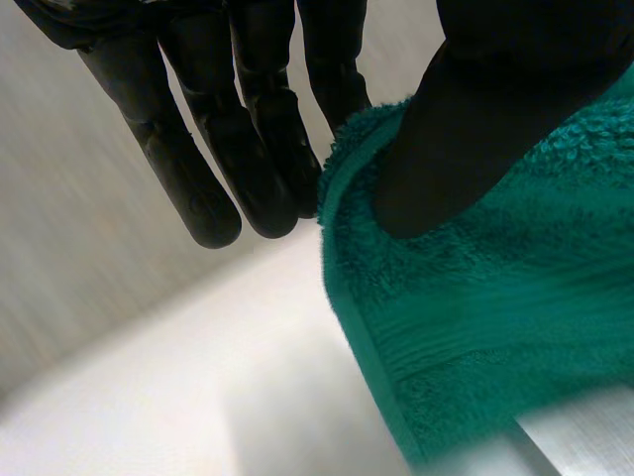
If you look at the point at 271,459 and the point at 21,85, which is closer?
the point at 271,459

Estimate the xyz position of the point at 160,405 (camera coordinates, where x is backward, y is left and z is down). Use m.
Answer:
(-0.328, 0.133, 0.139)

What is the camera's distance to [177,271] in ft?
1.948

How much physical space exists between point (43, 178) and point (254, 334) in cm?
37.7

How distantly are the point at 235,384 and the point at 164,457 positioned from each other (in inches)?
2.68

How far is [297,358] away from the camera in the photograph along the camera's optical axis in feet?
0.992

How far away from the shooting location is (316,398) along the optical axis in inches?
9.97

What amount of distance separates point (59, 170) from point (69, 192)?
32 millimetres

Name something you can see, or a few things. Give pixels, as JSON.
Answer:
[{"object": "towel", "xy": [496, 298]}]

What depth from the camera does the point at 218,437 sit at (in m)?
0.260

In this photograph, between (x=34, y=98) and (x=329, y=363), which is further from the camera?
(x=34, y=98)

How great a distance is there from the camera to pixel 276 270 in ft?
1.631

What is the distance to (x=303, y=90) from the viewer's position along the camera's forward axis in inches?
24.24

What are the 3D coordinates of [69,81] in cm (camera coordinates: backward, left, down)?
(-50.4, 32.5, -20.9)

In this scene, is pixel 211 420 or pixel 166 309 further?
pixel 166 309

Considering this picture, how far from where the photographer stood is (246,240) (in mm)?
622

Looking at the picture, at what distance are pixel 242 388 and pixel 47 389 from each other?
0.349 m

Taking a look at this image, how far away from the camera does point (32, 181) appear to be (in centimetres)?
50.7
